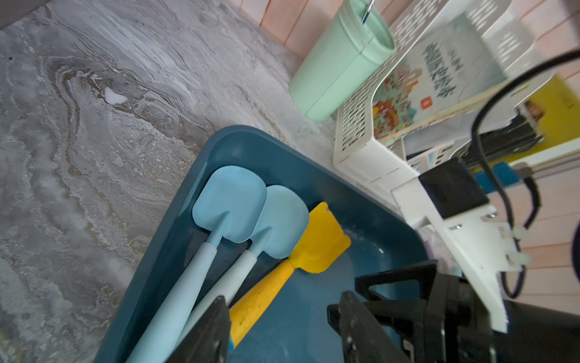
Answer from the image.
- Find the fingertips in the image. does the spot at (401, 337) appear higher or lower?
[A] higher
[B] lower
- [B]
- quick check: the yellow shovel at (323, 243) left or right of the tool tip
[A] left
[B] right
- [B]
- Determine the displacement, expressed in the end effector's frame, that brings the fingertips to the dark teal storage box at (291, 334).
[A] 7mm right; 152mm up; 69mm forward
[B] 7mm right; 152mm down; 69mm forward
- [B]
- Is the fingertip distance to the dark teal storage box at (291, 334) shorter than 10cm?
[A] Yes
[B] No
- [B]
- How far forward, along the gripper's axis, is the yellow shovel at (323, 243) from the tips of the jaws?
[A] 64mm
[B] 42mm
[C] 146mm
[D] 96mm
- [C]
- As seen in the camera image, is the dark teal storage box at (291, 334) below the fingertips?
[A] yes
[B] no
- [A]
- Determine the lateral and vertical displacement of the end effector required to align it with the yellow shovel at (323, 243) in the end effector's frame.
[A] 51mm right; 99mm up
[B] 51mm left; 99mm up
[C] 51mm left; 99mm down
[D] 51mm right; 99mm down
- [D]
